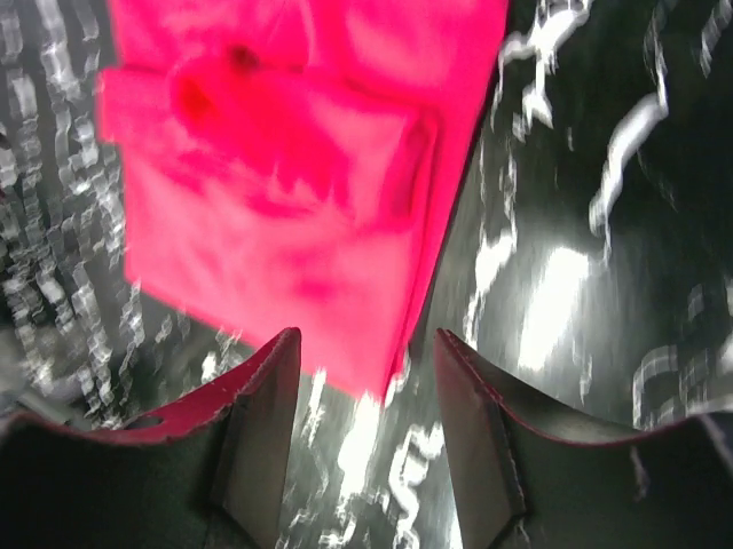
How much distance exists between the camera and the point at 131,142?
274 millimetres

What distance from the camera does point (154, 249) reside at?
0.305 metres

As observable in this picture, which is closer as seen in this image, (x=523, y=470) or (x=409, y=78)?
(x=523, y=470)

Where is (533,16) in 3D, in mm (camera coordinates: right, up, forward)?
(61, 99, 167)

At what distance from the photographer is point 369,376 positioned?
0.242m

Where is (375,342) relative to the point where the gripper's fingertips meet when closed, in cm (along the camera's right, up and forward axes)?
(0.4, -1.3, 8.3)

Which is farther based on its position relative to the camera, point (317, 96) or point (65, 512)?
point (317, 96)

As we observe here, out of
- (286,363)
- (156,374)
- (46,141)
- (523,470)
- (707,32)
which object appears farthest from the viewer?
(156,374)

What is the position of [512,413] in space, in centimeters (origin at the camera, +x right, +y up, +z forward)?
(2.5, -2.4, 7.9)

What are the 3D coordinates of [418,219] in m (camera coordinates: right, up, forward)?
(0.021, 0.027, 0.203)

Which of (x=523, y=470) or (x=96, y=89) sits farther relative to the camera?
(x=96, y=89)

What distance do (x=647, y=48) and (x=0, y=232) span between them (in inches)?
21.66

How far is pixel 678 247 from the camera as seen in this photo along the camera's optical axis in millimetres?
172

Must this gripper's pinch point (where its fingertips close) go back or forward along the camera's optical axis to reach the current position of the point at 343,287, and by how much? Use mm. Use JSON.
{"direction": "forward", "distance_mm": 81}

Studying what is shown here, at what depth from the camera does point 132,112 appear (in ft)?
0.847

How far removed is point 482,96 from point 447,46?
0.024m

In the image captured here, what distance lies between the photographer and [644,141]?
0.165m

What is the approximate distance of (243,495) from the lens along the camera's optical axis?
8.3 cm

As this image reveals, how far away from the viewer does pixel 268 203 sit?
23.1cm

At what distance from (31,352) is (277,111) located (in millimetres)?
502

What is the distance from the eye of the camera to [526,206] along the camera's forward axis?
19.4cm

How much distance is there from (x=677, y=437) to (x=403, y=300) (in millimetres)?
183

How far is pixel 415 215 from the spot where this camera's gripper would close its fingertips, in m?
0.075

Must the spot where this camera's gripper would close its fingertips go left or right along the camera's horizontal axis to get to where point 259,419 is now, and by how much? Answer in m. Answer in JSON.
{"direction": "left", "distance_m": 0.022}

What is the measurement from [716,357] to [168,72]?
0.943 feet

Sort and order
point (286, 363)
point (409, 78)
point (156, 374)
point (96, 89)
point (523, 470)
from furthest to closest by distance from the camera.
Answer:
1. point (156, 374)
2. point (96, 89)
3. point (409, 78)
4. point (286, 363)
5. point (523, 470)

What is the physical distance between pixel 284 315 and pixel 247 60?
132 millimetres
